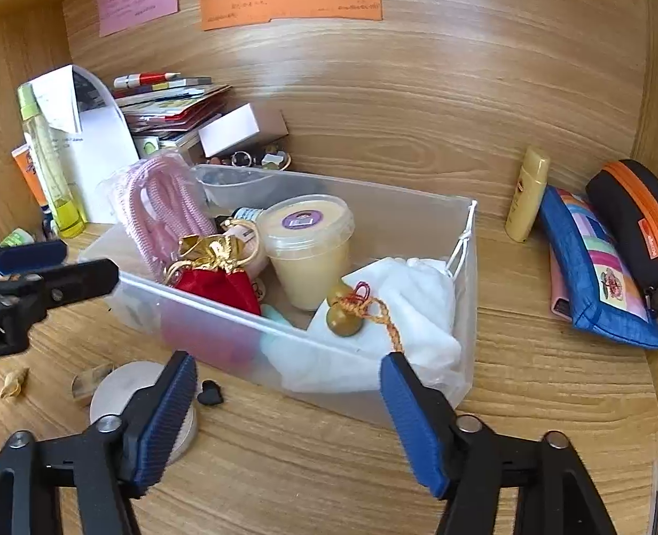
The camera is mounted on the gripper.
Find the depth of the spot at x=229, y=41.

0.30 metres

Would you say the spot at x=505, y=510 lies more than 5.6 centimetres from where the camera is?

yes

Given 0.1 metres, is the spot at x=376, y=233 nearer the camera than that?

no

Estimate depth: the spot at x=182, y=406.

0.09 metres

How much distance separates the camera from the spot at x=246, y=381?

0.20 metres

